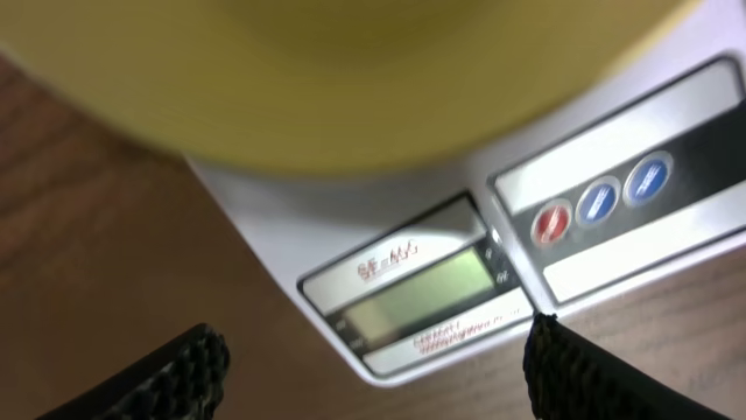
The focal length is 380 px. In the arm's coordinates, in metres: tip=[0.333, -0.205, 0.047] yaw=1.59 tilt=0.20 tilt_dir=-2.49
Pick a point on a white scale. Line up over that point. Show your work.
White scale: at (417, 258)
Going straight down, the gripper lands at: (386, 280)
Offset right in the image ~ 0.010 m
Offset up in the image ~ 0.009 m
Image right, in the arm's axes = (cos(yaw), sin(yaw)) = (cos(1.59), sin(1.59)) = (-0.019, 1.000)
Image up, in the arm's axes = (-sin(yaw), cos(yaw)) = (-1.000, -0.019)
Move = offset right * image right + offset up * image up = 0.010 * (-0.019, 1.000) + 0.009 * (-1.000, -0.019) = (-0.009, 0.010) m
Goal = tip + move = (0.333, -0.205) + (-0.009, 0.010) = (0.324, -0.195) m
Length of the move = sqrt((-0.009)**2 + 0.010**2) = 0.013 m
Already lined up (within 0.02 m)? 0.013 < 0.02, so yes
